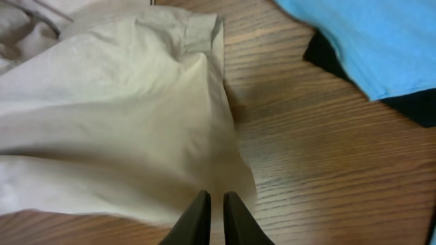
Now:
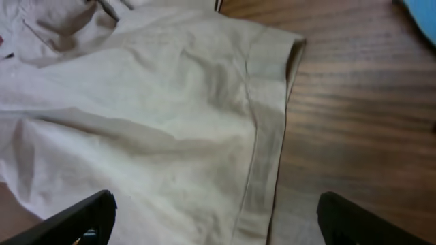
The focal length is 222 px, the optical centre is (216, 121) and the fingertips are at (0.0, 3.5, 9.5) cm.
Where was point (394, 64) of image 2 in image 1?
[275, 27]
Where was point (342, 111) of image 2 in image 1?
[256, 62]
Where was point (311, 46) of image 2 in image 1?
[227, 26]
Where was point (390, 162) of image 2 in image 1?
[288, 84]
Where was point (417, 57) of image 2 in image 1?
[284, 21]
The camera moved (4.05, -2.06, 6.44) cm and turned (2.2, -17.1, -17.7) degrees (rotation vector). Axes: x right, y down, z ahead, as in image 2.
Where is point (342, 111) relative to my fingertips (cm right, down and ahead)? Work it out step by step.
Same point in image 1: (256, 62)
Lens distortion: small
Corrected for the turn = (256, 62) rotated by (-2.2, 17.1, 17.7) degrees = (346, 92)
Disparity in y = 92 - 111 = -19 px
Pixels from centre = 92 - 121 = -29 px
Depth = (focal length * move down - pixels from centre * move ahead) / disparity = (222 * (-2.06) - (-29) * 6.44) / (-19) = (-457.32 - (-186.76)) / (-19) = -270.56 / (-19) = 14.2 cm
Right of the camera: about 8.2 cm
Down from the camera: about -0.7 cm
From the fingertips = (right, down, depth) - fingertips = (8.2, -0.7, 14.2) - (0.0, 3.5, 9.5) = (8.2, -4.2, 4.7) cm
Between the fingers? no
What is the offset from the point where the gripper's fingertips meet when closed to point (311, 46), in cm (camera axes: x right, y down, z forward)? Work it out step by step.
Same point in image 1: (227, 26)
Lens distortion: small
Corrected for the turn = (227, 26) rotated by (-2.2, 17.1, 17.7) degrees = (325, 47)
Disparity in x = 325 - 311 = 14 px
Pixels from centre = 325 - 216 = 109 px
Depth = (focal length * move right - pixels from centre * move ahead) / disparity = (222 * 4.05 - 109 * 6.44) / 14 = (899.1 - 701.96) / 14 = 197.14 / 14 = 14.1 cm
Right of the camera = (x - centre x) * depth / focal length = (311 - 216) * 14.1 / 222 = 6.0 cm
Down from the camera = (y - centre y) * depth / focal length = (46 - 121) * 14.1 / 222 = -4.8 cm
From the fingertips = (right, down, depth) - fingertips = (6.0, -4.8, 14.1) - (0.0, 3.5, 9.5) = (6.0, -8.3, 4.6) cm
Between the fingers? no
